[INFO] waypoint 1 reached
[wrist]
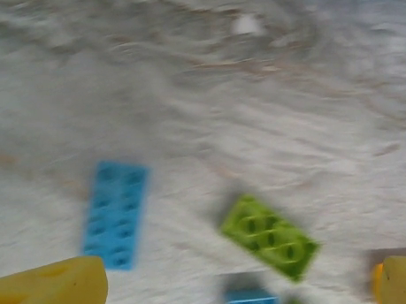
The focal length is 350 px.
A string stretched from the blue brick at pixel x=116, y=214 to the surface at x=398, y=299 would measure 16.7 centimeters.
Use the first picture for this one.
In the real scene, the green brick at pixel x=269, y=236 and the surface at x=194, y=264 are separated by 5.4 centimeters, point to point.
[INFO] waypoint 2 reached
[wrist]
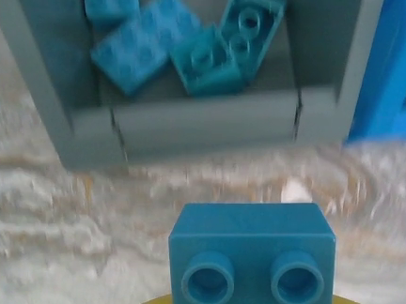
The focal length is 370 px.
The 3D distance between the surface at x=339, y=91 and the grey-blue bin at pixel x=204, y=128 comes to 7.0 centimeters.
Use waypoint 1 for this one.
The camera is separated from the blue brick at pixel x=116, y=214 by 21.4 centimeters.
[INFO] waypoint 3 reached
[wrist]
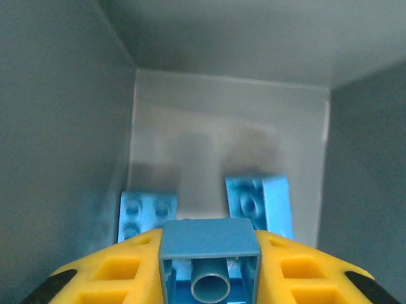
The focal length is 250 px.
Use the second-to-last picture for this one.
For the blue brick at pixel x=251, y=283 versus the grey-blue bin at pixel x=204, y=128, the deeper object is the grey-blue bin.
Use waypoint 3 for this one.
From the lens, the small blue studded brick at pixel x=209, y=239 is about 7.4 centimeters away.
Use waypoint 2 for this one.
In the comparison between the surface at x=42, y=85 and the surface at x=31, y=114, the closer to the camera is the surface at x=42, y=85.
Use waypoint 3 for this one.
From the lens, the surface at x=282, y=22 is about 9.2 centimeters away.
